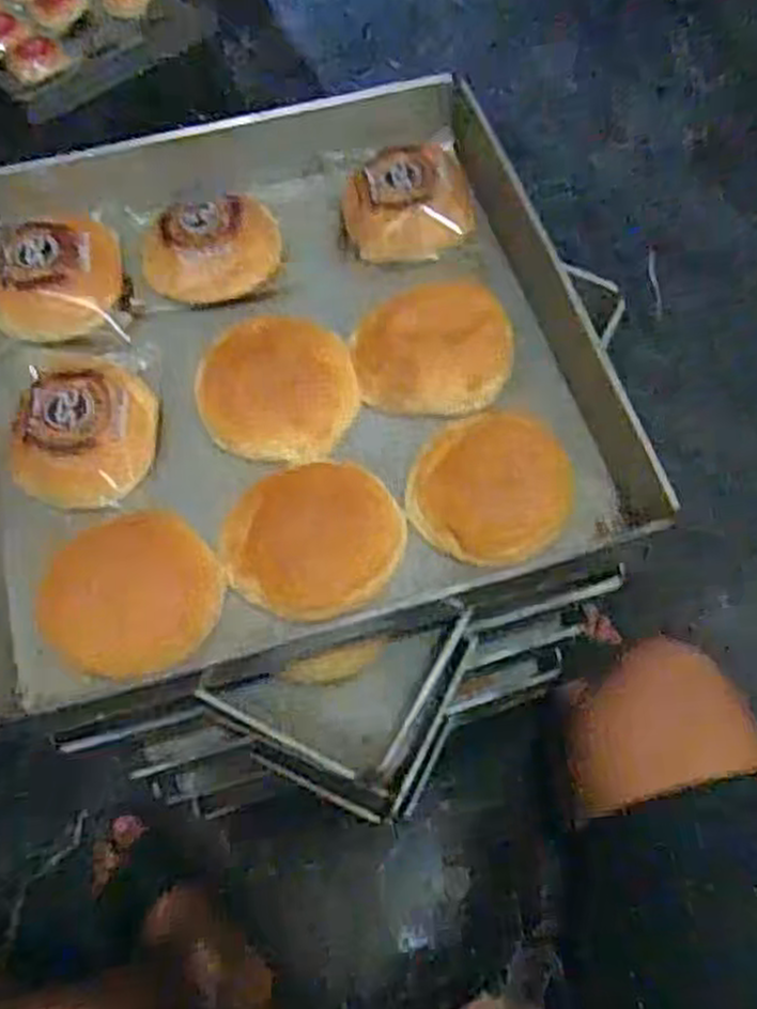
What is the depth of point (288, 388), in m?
0.541
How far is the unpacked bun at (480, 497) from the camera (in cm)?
51.9
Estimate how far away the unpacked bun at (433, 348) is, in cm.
57.0
